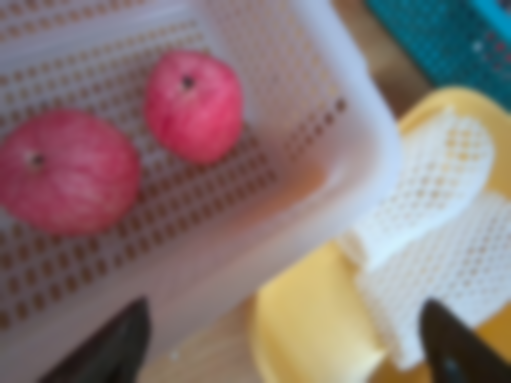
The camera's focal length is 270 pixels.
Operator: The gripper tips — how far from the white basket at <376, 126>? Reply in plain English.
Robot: The white basket at <376, 126> is 9.5 cm away.
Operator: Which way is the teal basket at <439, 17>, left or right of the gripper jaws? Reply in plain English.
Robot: right
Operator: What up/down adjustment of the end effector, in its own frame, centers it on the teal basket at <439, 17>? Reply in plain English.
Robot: A correction of 8.4 cm up.
